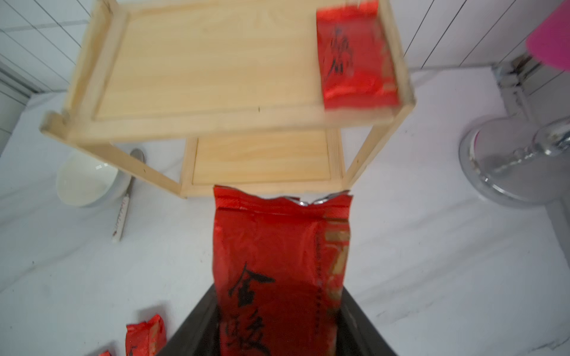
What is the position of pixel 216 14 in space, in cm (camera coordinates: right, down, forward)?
(-7.0, -17.6, 22.9)

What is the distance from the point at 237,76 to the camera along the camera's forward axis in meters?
0.20

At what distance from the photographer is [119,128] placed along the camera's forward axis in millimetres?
187

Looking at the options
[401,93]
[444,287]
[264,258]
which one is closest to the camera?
[264,258]

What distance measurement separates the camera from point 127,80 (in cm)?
20.8

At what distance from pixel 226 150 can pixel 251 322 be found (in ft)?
1.16

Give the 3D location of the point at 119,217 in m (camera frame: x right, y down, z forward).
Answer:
(-0.303, 0.070, 0.382)

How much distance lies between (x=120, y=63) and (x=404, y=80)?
0.28 metres

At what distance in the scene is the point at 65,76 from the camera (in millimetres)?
511

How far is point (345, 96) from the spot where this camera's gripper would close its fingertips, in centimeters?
13.5

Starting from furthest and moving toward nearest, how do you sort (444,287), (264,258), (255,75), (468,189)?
(468,189) → (444,287) → (255,75) → (264,258)

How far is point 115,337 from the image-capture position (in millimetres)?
320

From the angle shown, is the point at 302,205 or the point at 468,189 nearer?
the point at 302,205

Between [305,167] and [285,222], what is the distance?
0.30 meters

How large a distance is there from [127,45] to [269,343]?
0.30 metres

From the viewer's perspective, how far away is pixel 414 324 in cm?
29.0

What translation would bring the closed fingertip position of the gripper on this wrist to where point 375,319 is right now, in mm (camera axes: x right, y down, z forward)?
(145, 145, 201)

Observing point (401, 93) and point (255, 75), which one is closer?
point (401, 93)

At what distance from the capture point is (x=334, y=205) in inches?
2.77

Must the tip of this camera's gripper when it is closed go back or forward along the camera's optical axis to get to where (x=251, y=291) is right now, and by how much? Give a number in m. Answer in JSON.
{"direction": "back", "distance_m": 0.027}

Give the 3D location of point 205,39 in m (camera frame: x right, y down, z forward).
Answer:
(-0.079, -0.143, 0.220)

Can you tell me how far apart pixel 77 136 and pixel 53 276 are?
0.35m

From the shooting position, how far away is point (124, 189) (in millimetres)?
378

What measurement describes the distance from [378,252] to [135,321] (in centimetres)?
41.3

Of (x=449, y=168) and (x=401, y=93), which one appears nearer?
(x=401, y=93)

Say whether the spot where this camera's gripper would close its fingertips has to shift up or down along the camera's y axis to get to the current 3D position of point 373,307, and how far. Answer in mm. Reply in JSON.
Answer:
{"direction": "down", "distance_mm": 131}

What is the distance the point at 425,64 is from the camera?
0.43 m
